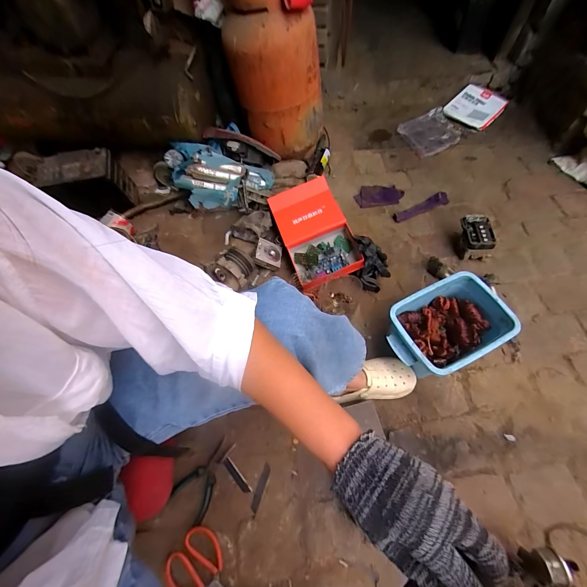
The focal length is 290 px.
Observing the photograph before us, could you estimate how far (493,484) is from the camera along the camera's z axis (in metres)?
0.63

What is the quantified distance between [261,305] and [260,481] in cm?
51.8

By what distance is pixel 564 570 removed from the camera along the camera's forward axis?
480 mm

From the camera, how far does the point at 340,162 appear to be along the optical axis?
1.18m

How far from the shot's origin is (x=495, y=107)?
118.5 centimetres

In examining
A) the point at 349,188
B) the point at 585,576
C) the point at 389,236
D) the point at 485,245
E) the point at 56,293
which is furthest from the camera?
the point at 349,188

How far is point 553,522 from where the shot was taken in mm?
596

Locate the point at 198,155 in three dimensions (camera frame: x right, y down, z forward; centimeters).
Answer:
(-34.4, -50.1, 104.4)

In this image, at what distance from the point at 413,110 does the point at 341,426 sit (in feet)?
4.80

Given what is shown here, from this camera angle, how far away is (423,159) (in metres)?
1.17

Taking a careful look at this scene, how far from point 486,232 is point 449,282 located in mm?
283

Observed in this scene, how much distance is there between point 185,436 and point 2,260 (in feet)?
2.28

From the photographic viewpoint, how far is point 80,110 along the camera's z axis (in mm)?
1007

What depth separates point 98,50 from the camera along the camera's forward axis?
3.057 feet

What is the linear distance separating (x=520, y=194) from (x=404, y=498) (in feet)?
3.95

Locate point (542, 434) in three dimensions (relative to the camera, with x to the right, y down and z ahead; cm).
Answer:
(59.3, 33.6, 68.6)

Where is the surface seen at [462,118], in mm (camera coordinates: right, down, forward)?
(708, -733, 1206)

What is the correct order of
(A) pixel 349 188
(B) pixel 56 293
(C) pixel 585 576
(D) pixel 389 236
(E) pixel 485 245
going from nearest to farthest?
(B) pixel 56 293 → (C) pixel 585 576 → (E) pixel 485 245 → (D) pixel 389 236 → (A) pixel 349 188

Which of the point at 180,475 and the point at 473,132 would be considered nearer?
the point at 180,475

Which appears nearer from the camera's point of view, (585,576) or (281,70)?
(585,576)

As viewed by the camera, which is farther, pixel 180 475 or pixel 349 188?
pixel 349 188

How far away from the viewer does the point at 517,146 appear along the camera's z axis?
113.5cm

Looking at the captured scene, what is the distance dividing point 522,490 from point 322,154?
121.4 centimetres
